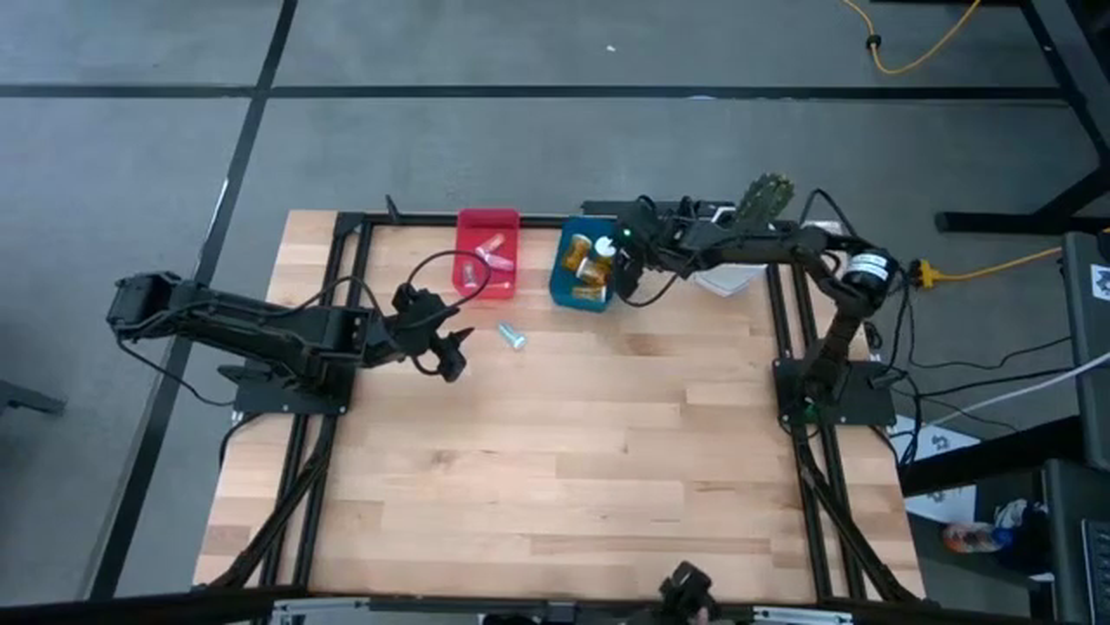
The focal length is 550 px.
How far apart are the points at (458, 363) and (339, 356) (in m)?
0.179
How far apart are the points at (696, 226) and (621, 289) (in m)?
0.205
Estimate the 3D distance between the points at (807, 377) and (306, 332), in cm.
79.8
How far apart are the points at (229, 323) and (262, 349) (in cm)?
13.7
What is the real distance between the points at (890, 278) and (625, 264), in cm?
45.5
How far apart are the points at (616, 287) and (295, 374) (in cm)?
56.8
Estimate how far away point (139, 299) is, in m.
0.727
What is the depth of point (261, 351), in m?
0.860
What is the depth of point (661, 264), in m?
0.925
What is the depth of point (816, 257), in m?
0.714
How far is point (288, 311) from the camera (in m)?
0.769
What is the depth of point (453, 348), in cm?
88.1
